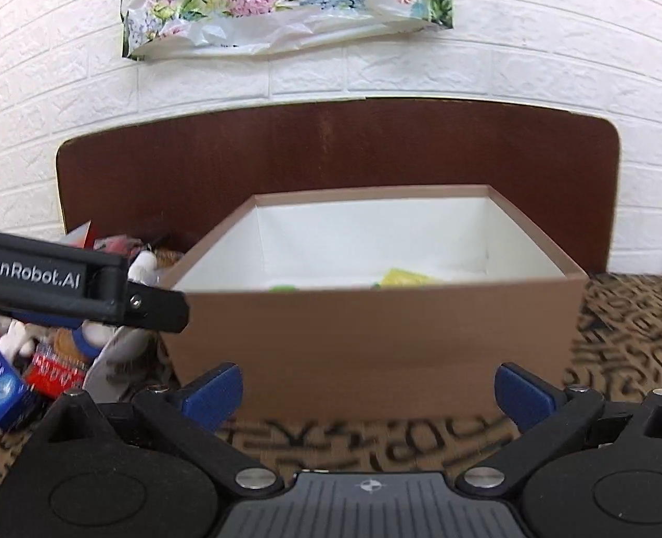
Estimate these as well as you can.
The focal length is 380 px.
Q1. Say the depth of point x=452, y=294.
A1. Somewhere near 225 millimetres.

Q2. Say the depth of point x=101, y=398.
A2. Somewhere near 289 millimetres.

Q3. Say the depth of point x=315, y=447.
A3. Somewhere near 264 millimetres.

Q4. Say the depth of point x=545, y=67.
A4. Somewhere near 438 millimetres.

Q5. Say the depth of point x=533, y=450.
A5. Somewhere near 60 millimetres.

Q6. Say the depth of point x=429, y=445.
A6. Somewhere near 253 millimetres.

